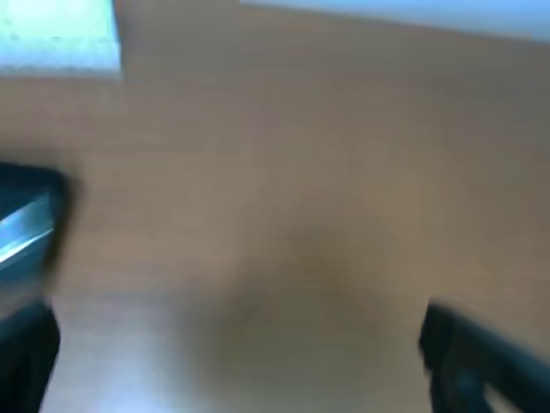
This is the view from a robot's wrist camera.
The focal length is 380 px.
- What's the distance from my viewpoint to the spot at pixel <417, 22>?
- Roughly 56.9 cm from the viewpoint.
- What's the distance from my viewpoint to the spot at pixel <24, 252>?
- Roughly 32.4 cm from the viewpoint.
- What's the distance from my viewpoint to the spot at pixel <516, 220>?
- Roughly 45.7 cm from the viewpoint.
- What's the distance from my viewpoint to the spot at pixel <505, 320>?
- Roughly 40.1 cm from the viewpoint.
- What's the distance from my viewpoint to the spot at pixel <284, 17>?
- Roughly 52.0 cm from the viewpoint.
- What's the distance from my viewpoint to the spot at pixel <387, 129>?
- Roughly 47.5 cm from the viewpoint.
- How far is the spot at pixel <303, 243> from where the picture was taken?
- Maybe 38.8 cm.
